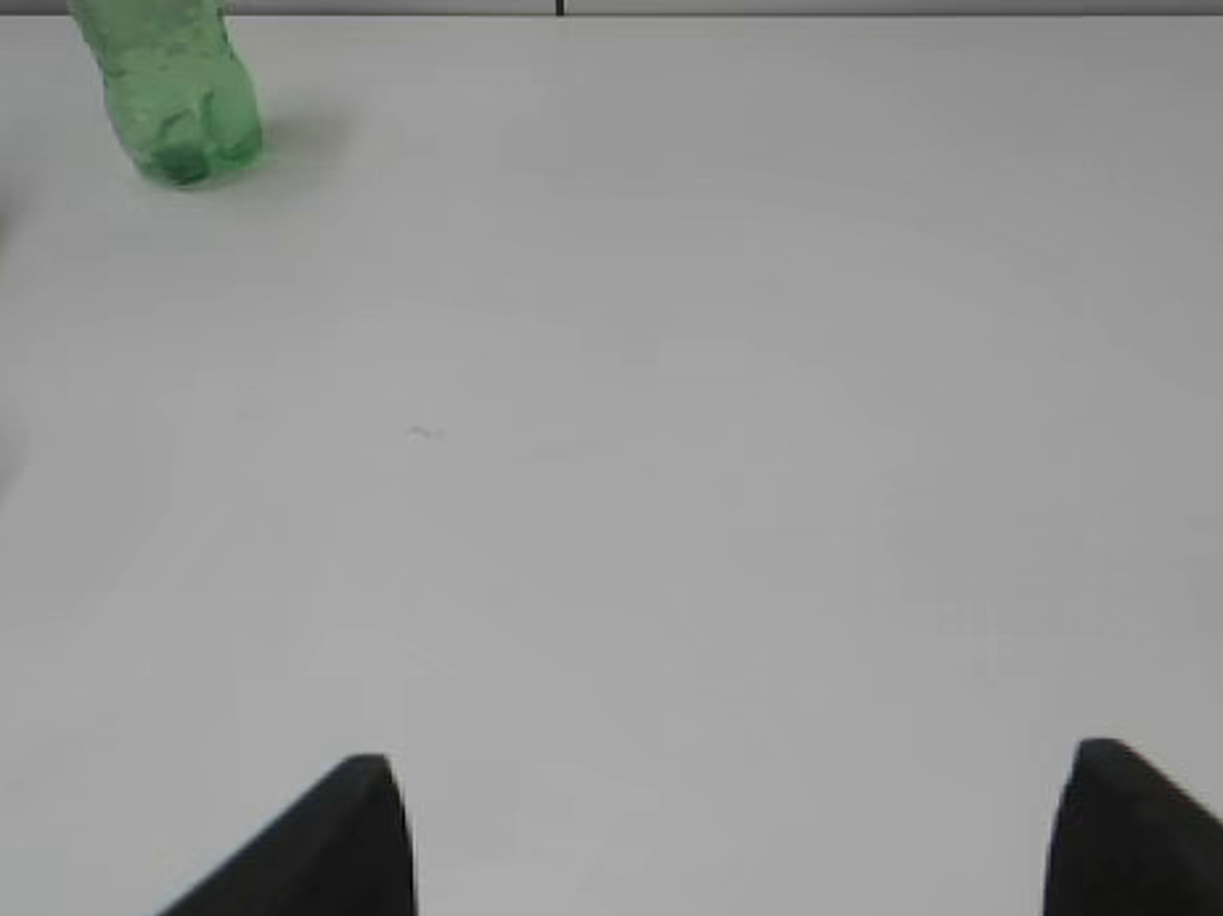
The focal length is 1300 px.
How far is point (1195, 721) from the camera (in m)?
0.392
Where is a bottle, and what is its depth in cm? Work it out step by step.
Location: (176, 80)
Edge pixels: (107, 102), (234, 54)
Size in the image = √((234 - 107)² + (102 - 54)²) = 136 px
Actual size ≈ 5.2 cm
Depth = focal length · actual size / size in the image = 1300 · 5.2 / 136 = 49.7 cm
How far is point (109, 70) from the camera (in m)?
0.508
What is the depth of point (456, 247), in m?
0.527
